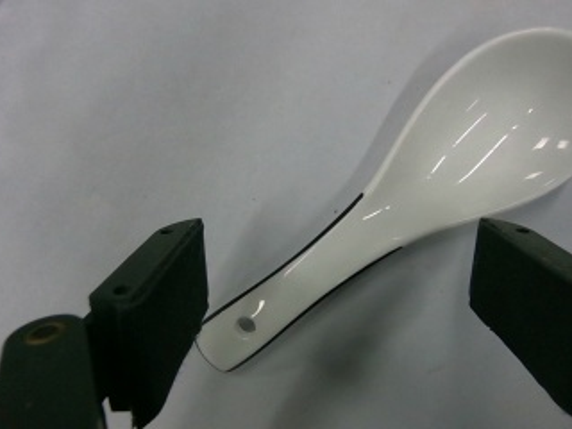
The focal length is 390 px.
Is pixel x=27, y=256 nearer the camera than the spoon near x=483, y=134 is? Nope.
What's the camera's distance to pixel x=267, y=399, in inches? 4.8 inches.
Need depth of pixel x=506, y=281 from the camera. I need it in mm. 79 millimetres.
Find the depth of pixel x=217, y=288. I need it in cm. 12.4 centimetres.
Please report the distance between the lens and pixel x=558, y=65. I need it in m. 0.098 metres.
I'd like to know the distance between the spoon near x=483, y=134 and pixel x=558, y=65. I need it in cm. 2.9 centimetres.
